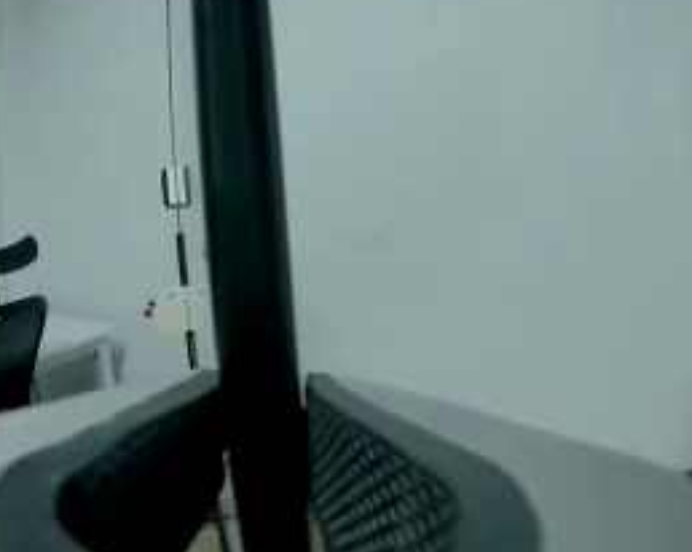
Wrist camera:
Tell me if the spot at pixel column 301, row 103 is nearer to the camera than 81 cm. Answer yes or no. no
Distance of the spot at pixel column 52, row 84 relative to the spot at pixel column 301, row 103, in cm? around 130.1 cm
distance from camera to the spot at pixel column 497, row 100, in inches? around 48.0 in
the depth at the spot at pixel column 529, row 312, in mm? around 1358 mm
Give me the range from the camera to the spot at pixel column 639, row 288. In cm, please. around 127.4 cm
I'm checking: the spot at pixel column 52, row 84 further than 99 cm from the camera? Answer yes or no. yes
